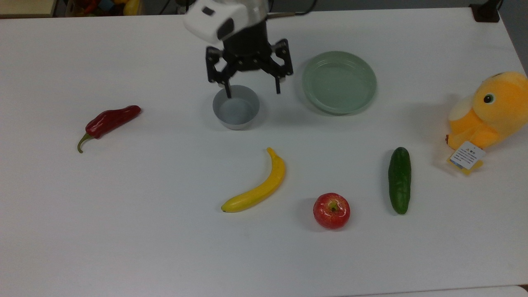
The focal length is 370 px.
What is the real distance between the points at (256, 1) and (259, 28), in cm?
5.0
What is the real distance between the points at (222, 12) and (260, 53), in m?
0.12
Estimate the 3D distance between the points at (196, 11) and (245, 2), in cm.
7.2
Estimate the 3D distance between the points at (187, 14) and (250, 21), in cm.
8.9
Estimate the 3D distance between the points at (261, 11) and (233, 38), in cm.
6.0
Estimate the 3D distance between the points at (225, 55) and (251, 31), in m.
0.08
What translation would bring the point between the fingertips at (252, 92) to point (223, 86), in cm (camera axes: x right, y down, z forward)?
-5.2, -0.8, -2.2
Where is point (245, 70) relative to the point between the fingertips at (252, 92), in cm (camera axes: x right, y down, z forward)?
-1.1, -2.9, -5.3
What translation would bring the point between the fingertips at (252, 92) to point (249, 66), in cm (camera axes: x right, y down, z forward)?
-0.3, -3.5, -6.3
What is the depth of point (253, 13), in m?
0.53
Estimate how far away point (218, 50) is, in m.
0.62
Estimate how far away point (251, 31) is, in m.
0.55
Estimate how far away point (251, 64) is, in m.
0.63
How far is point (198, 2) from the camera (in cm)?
52.8
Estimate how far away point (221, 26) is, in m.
0.51
